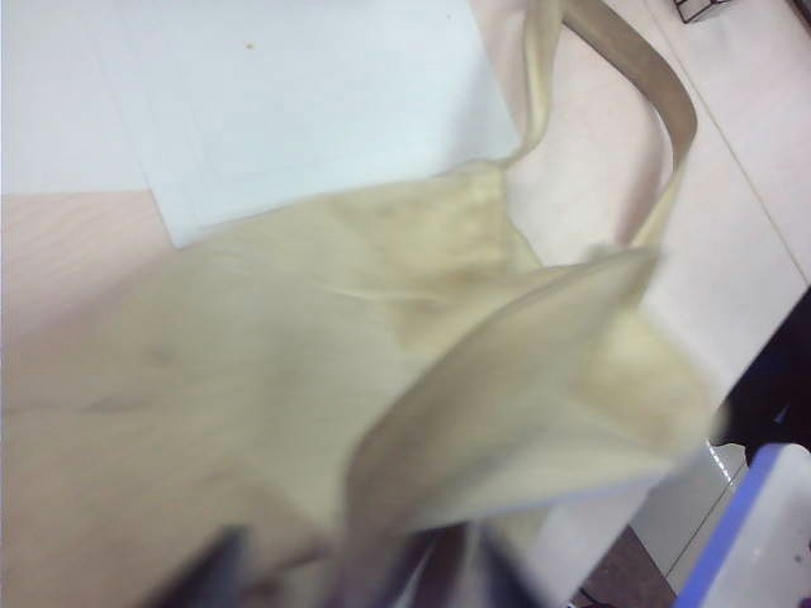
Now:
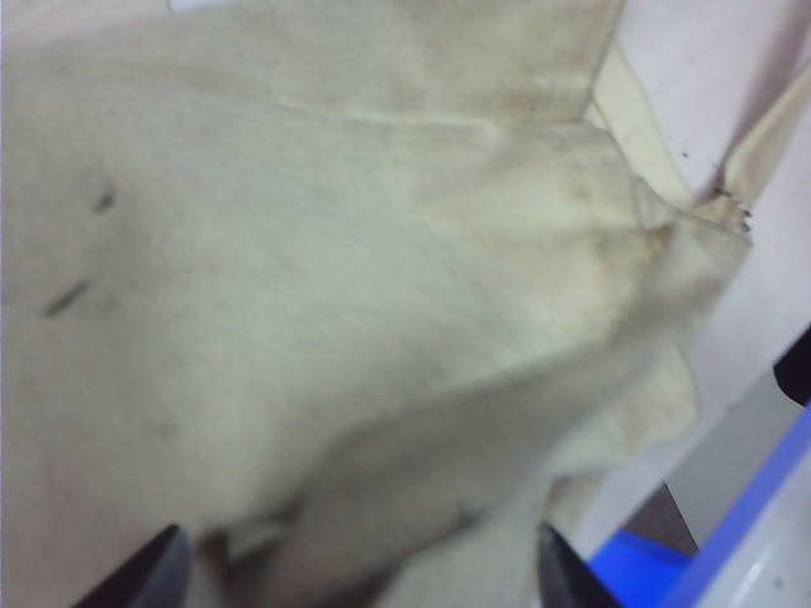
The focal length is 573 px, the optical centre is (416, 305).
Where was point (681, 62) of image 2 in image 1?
[560, 213]
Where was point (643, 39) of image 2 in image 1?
[526, 200]
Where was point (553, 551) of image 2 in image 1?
on the gripper
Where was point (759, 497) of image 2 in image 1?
[701, 575]
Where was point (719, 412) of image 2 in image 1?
[641, 494]
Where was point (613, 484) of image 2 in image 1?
[549, 565]
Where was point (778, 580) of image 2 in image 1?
out of view
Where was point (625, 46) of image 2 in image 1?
[512, 206]
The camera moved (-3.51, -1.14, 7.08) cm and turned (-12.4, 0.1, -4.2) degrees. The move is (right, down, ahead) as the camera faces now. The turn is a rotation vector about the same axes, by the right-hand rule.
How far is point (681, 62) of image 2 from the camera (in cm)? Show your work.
Same point in image 1: (560, 213)
Lens distortion: small
With the camera's turn undone = (560, 213) rotated by (12.4, -0.1, 4.2) degrees = (579, 91)
Parallax in x = 579 − 681 = -102 px
Pixels from centre = 579 − 416 = 163 px
Depth = (focal length × move right − pixels from centre × move ahead) / parallax = (573 × (-3.51) − 163 × 7.08) / (-102) = (-2011.23 − 1154.04) / (-102) = -3165.27 / (-102) = 31.0 cm
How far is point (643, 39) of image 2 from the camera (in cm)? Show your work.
Same point in image 1: (526, 200)
Lens distortion: small
With the camera's turn undone = (526, 200) rotated by (12.4, -0.1, 4.2) degrees = (545, 74)
Parallax in x = 545 − 643 = -98 px
Pixels from centre = 545 − 416 = 129 px
Depth = (focal length × move right − pixels from centre × move ahead) / parallax = (573 × (-3.51) − 129 × 7.08) / (-98) = (-2011.23 − 913.32) / (-98) = -2924.55 / (-98) = 29.8 cm
